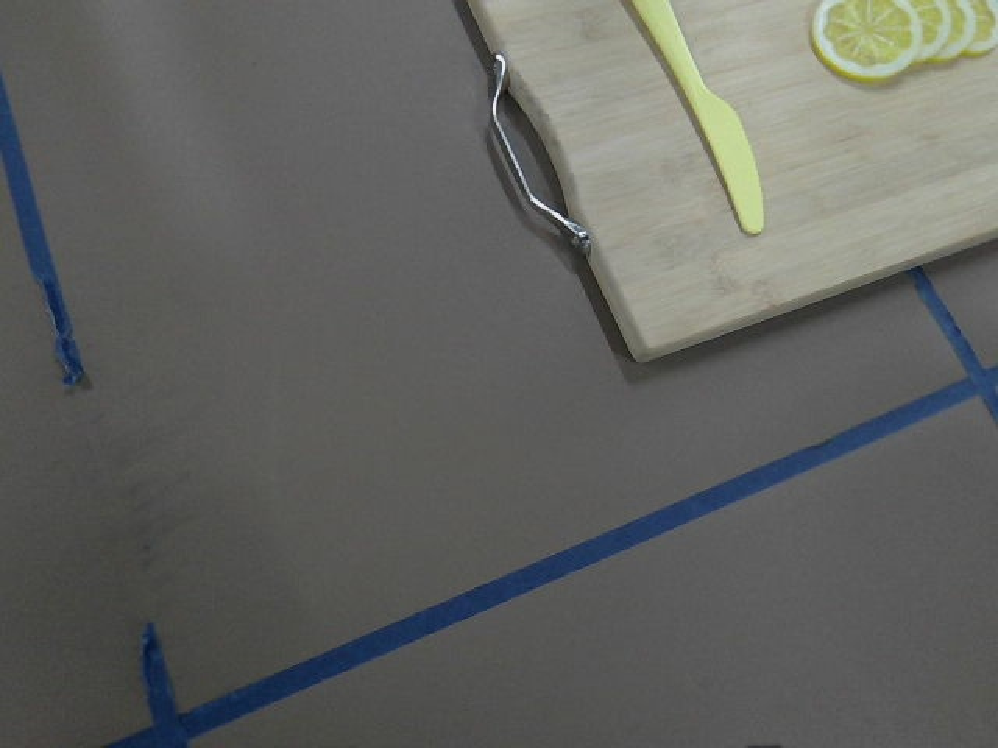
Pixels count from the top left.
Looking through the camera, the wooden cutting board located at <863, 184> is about 37.1cm away.
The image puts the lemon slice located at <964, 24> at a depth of 40.6cm.
